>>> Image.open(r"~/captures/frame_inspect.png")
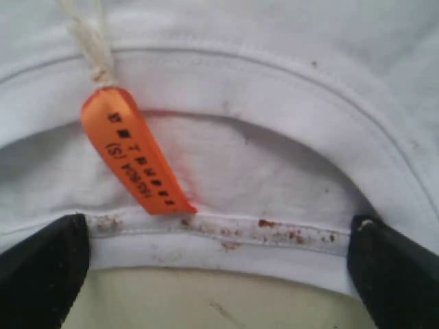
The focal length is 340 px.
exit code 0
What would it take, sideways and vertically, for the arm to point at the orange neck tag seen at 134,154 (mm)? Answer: left: 23 millimetres, then up: 40 millimetres
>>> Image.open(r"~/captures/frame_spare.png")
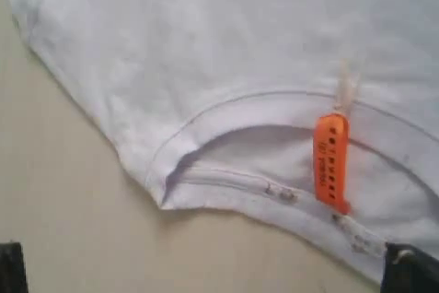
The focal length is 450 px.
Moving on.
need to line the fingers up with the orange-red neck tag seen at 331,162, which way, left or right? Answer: right
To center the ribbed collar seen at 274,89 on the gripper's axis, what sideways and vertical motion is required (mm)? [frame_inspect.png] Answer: right: 13 millimetres, then up: 56 millimetres
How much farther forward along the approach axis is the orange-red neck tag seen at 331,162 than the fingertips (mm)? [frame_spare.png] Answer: about 100 millimetres
